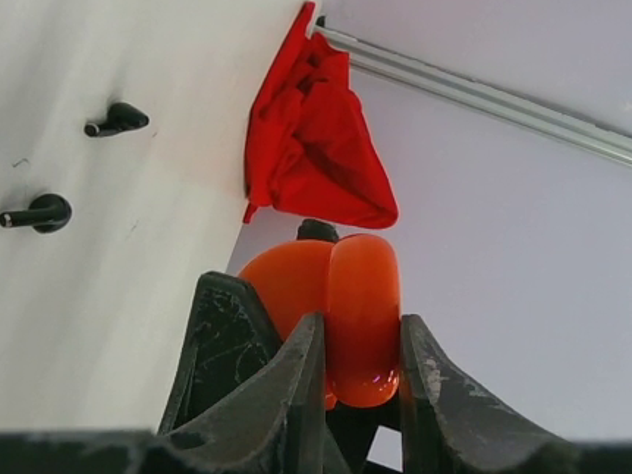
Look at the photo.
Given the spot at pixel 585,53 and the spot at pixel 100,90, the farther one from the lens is the spot at pixel 585,53.
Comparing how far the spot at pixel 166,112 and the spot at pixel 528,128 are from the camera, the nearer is the spot at pixel 166,112.
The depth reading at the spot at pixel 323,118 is 63.3 centimetres.
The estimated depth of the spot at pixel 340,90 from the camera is 65.8 centimetres.
